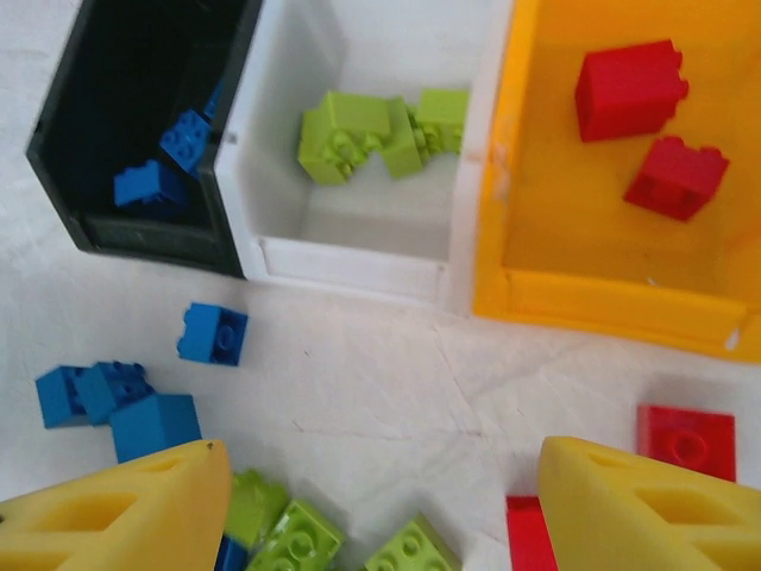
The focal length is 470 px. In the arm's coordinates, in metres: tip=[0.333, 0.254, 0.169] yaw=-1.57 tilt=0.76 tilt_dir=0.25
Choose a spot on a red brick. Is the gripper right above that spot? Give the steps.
Red brick: pixel (683, 443)
Going straight down, the gripper lands at: (452, 436)
Offset right in the image ~ 0.098 m
Offset up in the image ~ -0.002 m
Image right, in the arm's axes = (cos(yaw), sin(yaw)) = (cos(-1.57), sin(-1.57)) = (0.001, -1.000)
Image up, in the arm's axes = (-sin(yaw), cos(yaw)) = (1.000, 0.001)
Move = offset right * image right + offset up * image up = 0.098 * (0.001, -1.000) + (-0.002) * (1.000, 0.001) = (-0.002, -0.098) m
Goal = tip + move = (0.333, 0.254) + (-0.002, -0.098) = (0.331, 0.156) m
Distance to move = sqrt((-0.002)**2 + (-0.098)**2) = 0.098 m
Lined up (within 0.02 m)? 0.098 >= 0.02, so no
